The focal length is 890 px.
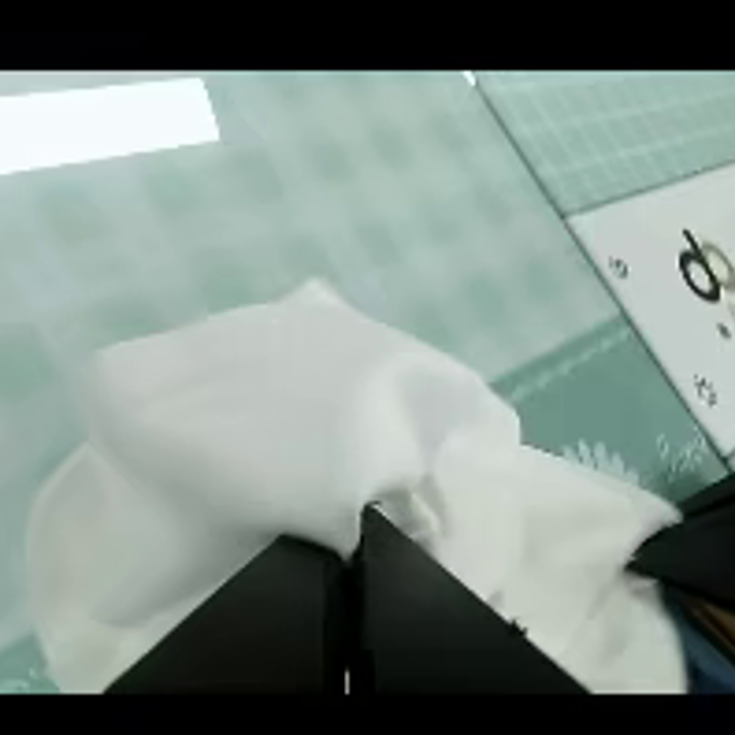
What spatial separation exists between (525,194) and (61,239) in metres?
0.467

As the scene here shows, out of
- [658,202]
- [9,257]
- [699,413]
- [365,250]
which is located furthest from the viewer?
[658,202]

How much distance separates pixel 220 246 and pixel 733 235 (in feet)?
2.307

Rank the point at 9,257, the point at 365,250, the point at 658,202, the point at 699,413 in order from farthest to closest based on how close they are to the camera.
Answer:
the point at 658,202 > the point at 699,413 > the point at 365,250 > the point at 9,257

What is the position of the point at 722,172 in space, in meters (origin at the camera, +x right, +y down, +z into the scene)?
(0.444, -0.244, 1.130)

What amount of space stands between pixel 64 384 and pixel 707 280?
726mm

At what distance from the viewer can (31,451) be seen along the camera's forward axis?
1.599ft

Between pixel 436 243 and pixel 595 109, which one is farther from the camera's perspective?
pixel 595 109

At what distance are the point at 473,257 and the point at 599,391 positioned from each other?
0.532ft

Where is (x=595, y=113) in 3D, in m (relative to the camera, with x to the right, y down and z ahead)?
(0.256, -0.286, 1.014)

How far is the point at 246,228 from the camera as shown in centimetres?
64.3

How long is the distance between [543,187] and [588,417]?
25.4 cm

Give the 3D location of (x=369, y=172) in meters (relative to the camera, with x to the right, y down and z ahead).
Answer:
(0.002, -0.162, 0.745)

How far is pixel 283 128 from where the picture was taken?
709 mm

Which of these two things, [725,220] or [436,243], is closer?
[436,243]

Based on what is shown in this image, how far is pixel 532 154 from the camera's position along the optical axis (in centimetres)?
90.4

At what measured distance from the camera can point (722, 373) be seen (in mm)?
908

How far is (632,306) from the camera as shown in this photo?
0.877 metres

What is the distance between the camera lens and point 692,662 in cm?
64.7

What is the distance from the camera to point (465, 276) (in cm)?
75.8

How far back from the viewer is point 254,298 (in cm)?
61.7

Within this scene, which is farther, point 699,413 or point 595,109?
point 595,109

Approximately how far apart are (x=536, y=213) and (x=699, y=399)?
9.40 inches
